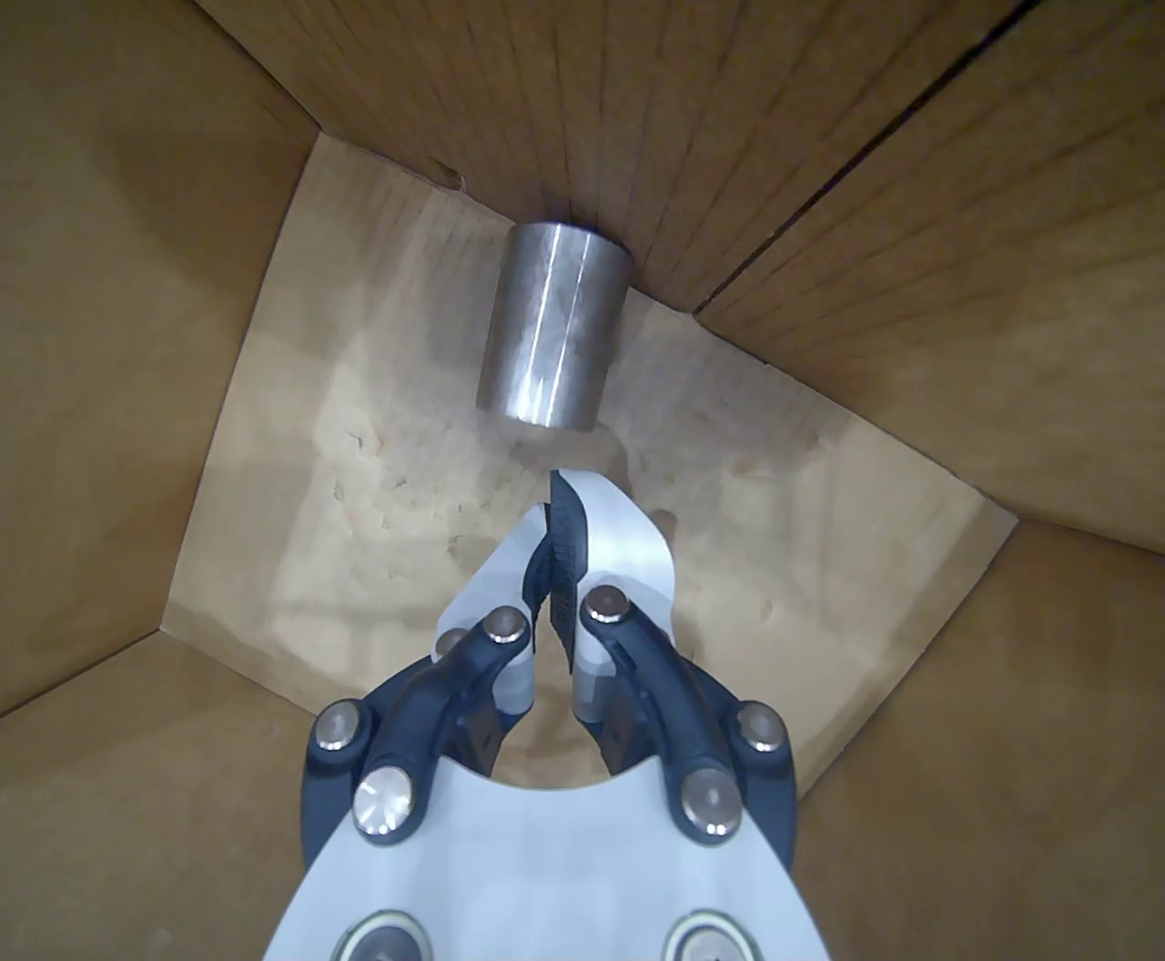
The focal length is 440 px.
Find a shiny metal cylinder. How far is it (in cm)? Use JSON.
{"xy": [555, 336], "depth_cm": 11.8}
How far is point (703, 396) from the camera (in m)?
0.154
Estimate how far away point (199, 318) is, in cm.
13.8
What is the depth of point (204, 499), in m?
0.179
